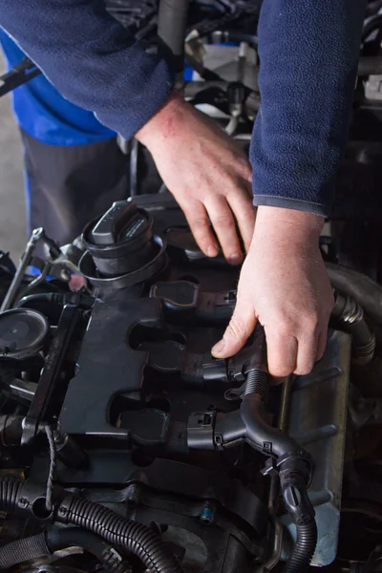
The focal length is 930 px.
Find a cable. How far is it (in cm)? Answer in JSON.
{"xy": [51, 468], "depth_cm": 96.5}
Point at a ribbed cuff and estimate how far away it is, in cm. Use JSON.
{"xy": [291, 204], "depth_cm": 105.5}
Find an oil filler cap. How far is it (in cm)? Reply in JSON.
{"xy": [120, 240], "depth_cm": 116.6}
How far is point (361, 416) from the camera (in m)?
1.216
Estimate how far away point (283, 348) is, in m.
1.027
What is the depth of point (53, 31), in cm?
129.4
